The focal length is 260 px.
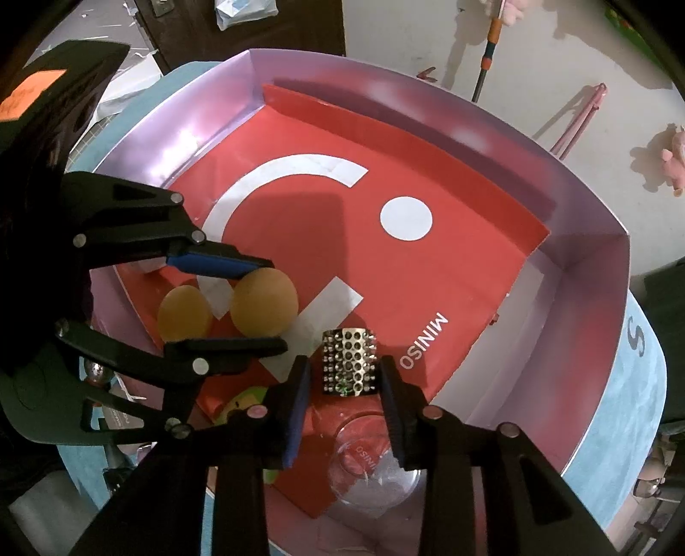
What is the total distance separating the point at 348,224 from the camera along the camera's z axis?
156mm

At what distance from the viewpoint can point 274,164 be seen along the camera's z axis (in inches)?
6.89

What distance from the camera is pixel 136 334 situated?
145mm

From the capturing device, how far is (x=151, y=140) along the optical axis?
0.467ft

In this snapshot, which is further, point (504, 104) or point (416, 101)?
point (504, 104)

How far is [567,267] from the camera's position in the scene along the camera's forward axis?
12.6cm

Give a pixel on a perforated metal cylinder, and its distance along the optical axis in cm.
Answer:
(349, 362), 11.3 cm

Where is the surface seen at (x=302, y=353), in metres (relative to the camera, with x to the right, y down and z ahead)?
(-0.022, 0.030, 0.137)

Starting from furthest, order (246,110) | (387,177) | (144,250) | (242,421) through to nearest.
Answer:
(246,110) → (387,177) → (144,250) → (242,421)

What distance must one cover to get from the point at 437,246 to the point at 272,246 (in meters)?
0.100

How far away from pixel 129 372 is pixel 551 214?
0.218 meters

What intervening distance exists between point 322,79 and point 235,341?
0.186 m

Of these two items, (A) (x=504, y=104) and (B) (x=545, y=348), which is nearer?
(B) (x=545, y=348)

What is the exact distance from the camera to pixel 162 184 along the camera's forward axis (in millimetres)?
178

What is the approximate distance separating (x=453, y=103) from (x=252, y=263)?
0.142 m

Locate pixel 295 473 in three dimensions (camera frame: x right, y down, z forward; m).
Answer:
(-0.025, 0.095, 0.116)

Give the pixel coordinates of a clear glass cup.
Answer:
[373,466]

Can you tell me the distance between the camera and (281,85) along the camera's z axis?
0.168 metres

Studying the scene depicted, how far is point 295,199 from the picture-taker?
165mm
